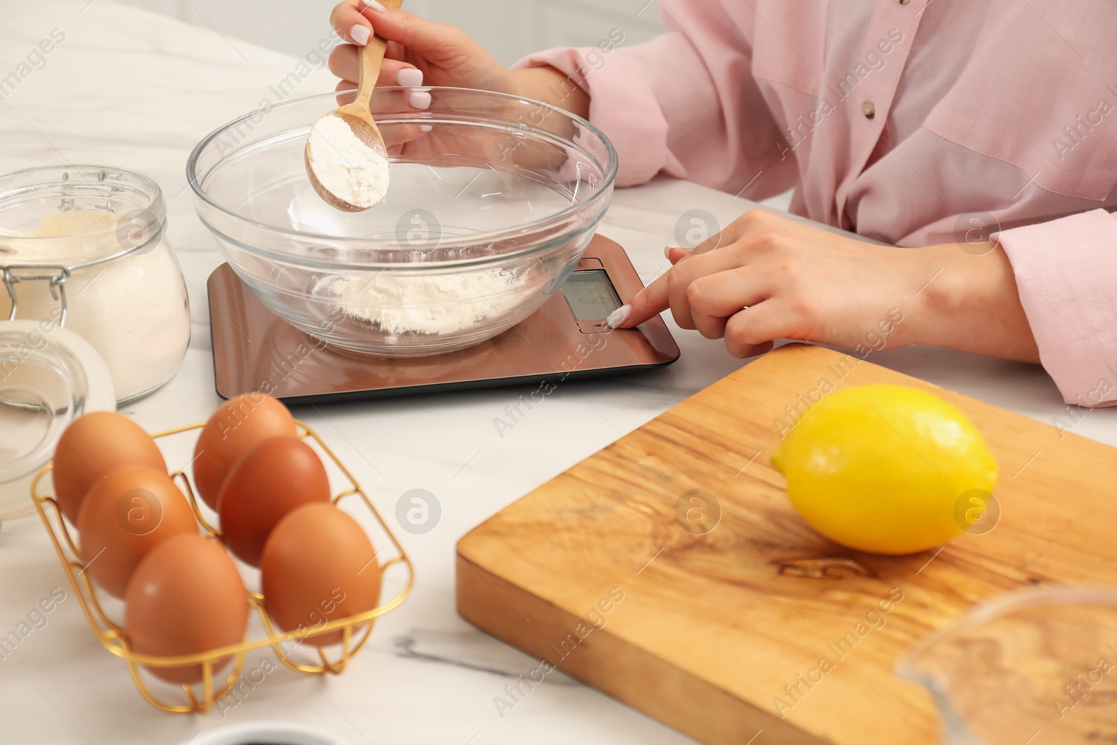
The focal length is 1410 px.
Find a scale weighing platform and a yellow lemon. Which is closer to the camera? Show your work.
Scale weighing platform: pixel (472, 366), depth: about 65.8 cm
Yellow lemon: pixel (886, 468), depth: about 52.6 cm
Depths: 52.6 < 65.8
Closer: yellow lemon
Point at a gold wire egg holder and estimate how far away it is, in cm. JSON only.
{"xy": [256, 602], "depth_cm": 50.5}
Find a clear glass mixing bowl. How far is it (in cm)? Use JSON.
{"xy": [428, 225], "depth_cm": 77.3}
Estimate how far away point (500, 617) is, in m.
0.530
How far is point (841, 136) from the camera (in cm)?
88.4
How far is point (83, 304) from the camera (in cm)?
59.9
